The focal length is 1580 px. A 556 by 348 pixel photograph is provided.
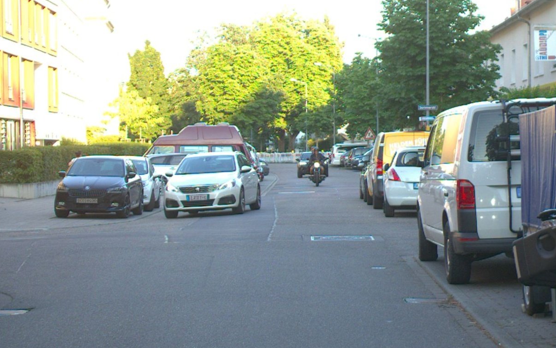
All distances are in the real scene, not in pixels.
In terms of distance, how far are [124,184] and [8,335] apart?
2345 cm

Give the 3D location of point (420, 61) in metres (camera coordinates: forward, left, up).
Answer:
(69.93, -6.33, 4.95)

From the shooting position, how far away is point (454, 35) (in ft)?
220

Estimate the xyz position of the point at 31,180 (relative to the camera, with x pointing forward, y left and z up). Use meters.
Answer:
(51.20, 7.94, -0.22)

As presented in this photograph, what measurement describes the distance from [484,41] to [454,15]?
3143 mm

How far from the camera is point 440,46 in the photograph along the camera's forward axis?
6802cm

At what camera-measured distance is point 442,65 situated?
6775cm

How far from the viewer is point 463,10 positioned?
6693 cm

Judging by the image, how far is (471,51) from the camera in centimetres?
6673

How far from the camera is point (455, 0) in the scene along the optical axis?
6799 cm

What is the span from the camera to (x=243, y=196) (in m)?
35.9

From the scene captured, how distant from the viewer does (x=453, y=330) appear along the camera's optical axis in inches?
532

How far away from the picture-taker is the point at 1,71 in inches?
3076

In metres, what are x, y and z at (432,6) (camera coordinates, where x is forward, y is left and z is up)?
(68.17, -6.73, 7.22)

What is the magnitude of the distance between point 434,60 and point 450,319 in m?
54.6
